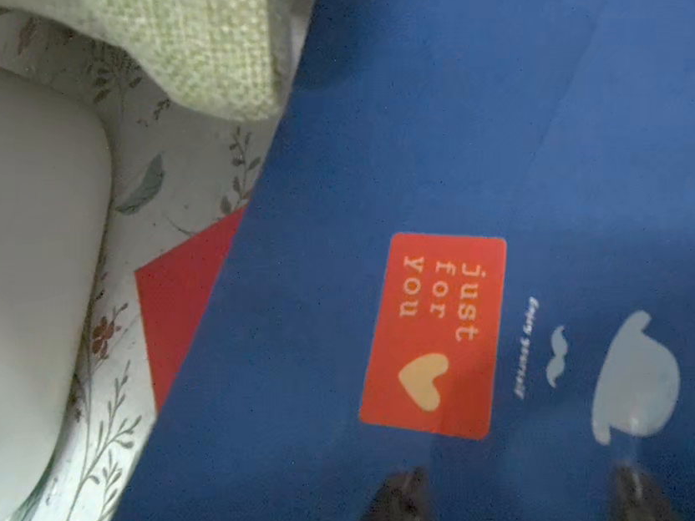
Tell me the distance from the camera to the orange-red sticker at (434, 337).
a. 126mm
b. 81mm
a. 126mm
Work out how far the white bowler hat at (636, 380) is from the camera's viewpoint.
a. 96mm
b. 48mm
a. 96mm
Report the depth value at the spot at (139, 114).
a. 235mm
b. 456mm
a. 235mm
